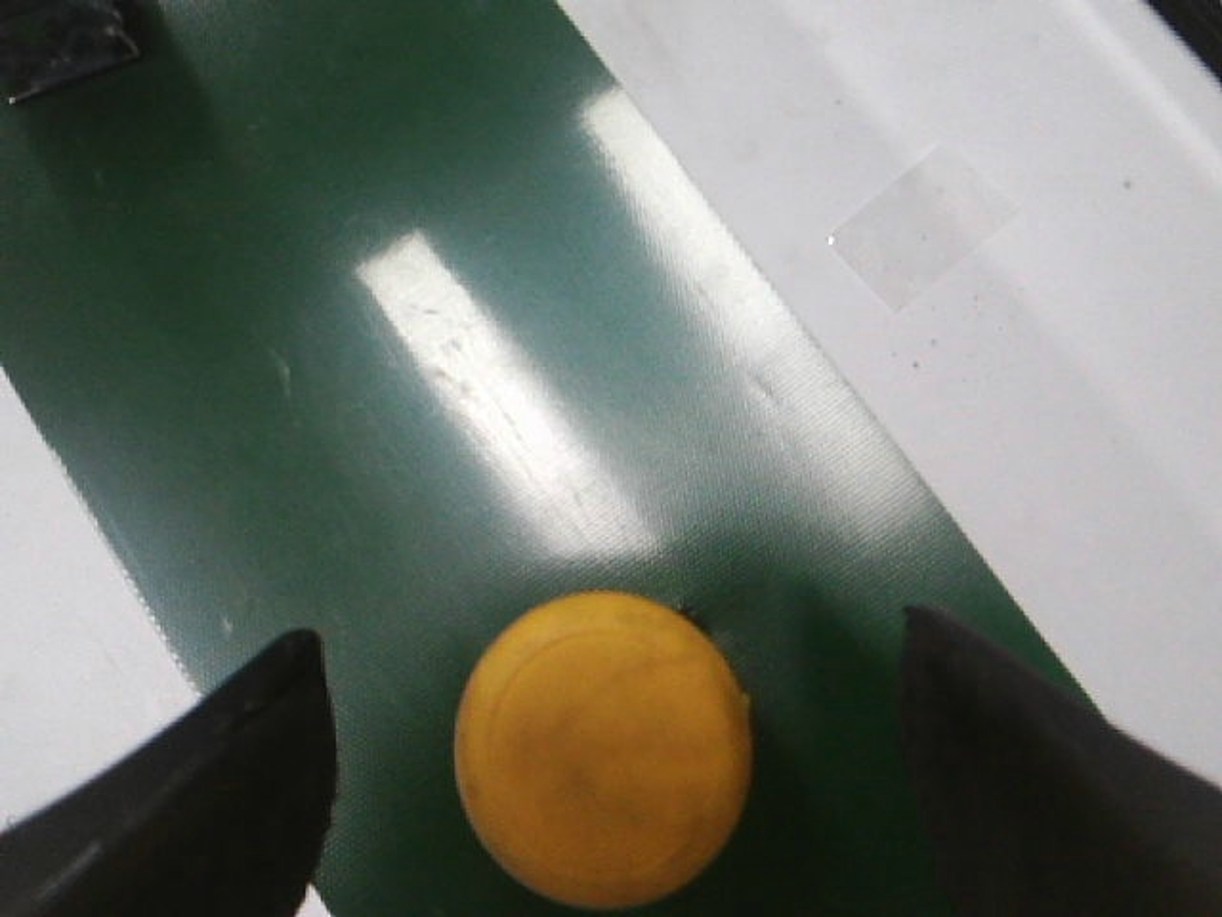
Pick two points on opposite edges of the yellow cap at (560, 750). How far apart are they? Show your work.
True size ≈ 4.4 cm
Endpoints: (453, 750), (751, 750)
Size in the image = 751 - 453 = 298 px
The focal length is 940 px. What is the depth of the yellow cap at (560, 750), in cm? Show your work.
Depth = focal length × true size / size in the image = 940 × 4.4 / 298 = 13.9 cm
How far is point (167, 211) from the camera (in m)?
0.212
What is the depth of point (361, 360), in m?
0.204
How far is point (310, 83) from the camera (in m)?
0.217
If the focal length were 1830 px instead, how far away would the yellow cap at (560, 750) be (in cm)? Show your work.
Depth = focal length × true size / size in the image = 1830 × 4.4 / 298 = 27.0 cm
